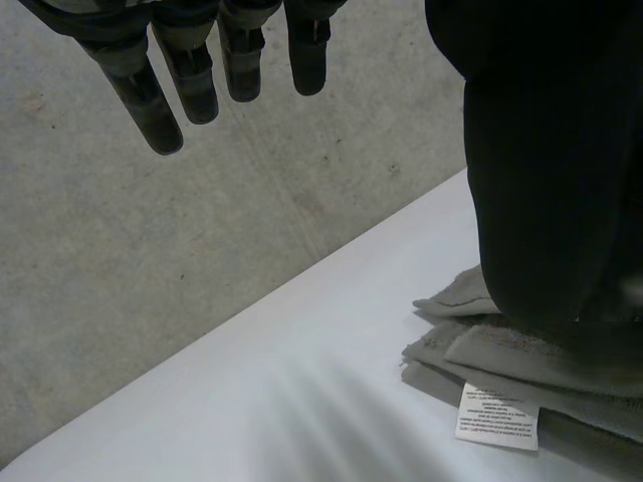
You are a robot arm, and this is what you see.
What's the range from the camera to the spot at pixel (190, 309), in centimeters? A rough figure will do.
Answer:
Around 63 cm
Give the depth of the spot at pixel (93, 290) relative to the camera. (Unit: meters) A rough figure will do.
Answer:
Around 0.58 m
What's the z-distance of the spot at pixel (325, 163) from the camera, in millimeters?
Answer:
Around 694 mm
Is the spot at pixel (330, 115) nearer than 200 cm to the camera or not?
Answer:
Yes
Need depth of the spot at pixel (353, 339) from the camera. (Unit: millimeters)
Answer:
Around 410 mm
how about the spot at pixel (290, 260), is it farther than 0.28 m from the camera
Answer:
Yes
